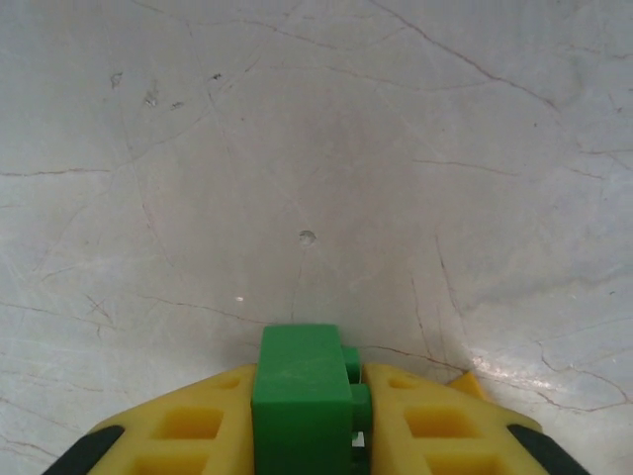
Does point (x=404, y=308) appear deeper in the image than the green lego at (x=298, y=380)? Yes or no?

Yes

From the green lego at (x=298, y=380), how far is the bench at (x=298, y=148), in cm?

5.2 centimeters

Under 22 centimeters from the camera, point (x=129, y=150)? Yes or no?

Yes

Say how far point (x=355, y=297) is from point (x=342, y=116). (in cm)

4.4 centimeters

From the camera, how far is the bench at (x=298, y=148), in cm?

9.2 centimeters

What's the as-the-crow-flies distance from point (x=235, y=285) to point (x=404, y=308), in cm?

4.4 centimeters

